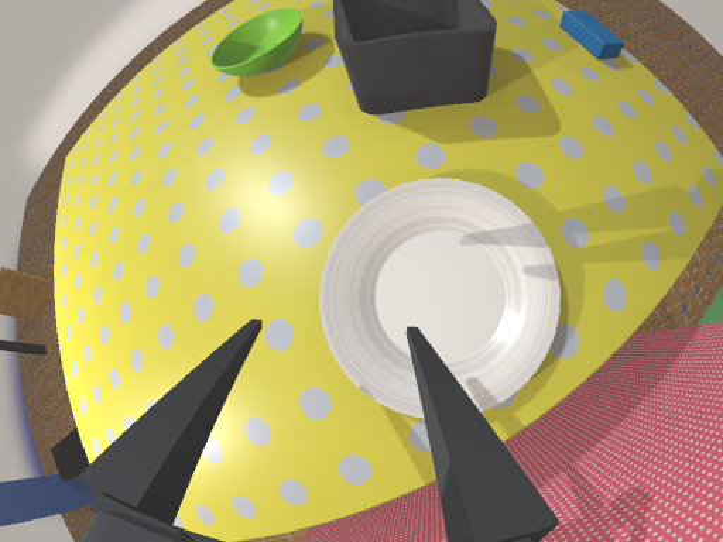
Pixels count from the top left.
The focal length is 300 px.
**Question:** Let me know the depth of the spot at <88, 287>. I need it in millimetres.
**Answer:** 288 millimetres

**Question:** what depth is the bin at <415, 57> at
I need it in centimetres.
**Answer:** 17.7 centimetres

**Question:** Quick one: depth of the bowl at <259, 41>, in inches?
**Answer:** 11.8 inches

